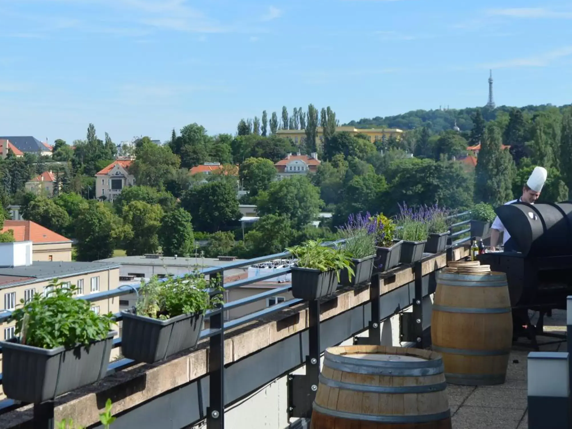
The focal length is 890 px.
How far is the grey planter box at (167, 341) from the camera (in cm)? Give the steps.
Edge pixels: (121, 337), (199, 337)
Actual size ≈ 32.6 cm
Apparent size = 199 - 121 = 78 px
Distance from the camera = focal length * actual size / apparent size = 890 * 32.6 / 78 = 372.0 cm
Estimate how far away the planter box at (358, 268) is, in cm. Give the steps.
Edge pixels: (339, 272), (372, 272)
Actual size ≈ 22.6 cm
Apparent size = 372 - 339 = 33 px
Distance from the camera = focal length * actual size / apparent size = 890 * 22.6 / 33 = 609.5 cm
